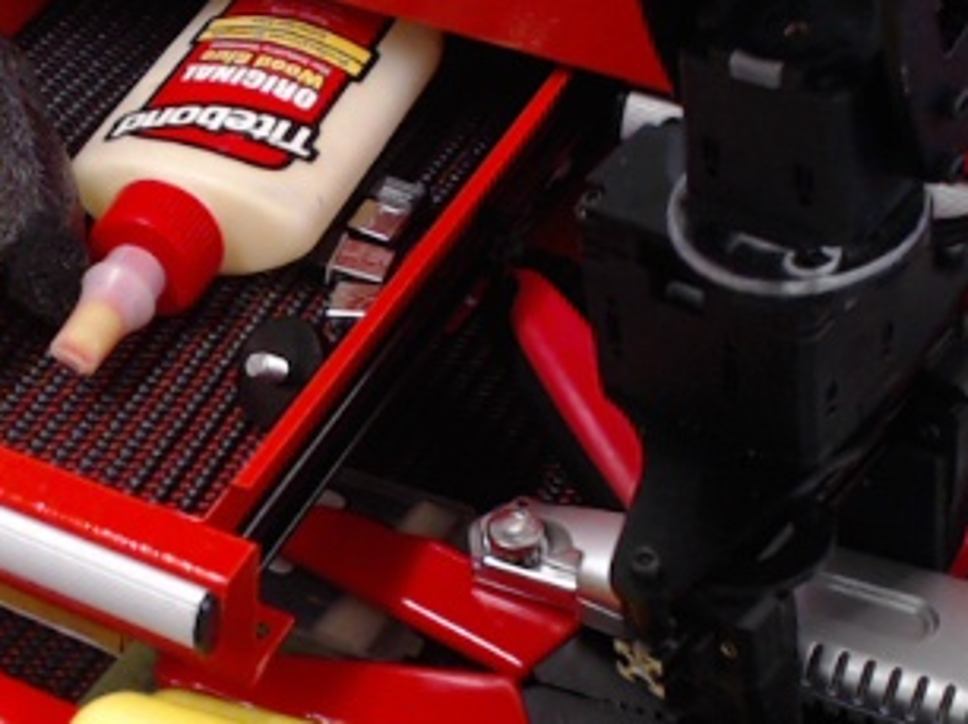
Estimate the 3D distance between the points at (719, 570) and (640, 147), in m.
0.07
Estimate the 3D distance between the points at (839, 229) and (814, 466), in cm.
5.1
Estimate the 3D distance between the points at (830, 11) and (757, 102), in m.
0.02
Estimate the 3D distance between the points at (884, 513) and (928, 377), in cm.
3.9
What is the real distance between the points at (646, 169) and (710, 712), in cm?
10.9
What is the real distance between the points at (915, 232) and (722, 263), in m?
0.03
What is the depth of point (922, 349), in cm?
33.6
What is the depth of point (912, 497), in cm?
37.4
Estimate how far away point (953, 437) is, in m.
0.35
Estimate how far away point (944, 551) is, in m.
0.38
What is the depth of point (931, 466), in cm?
36.3
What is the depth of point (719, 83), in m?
0.28
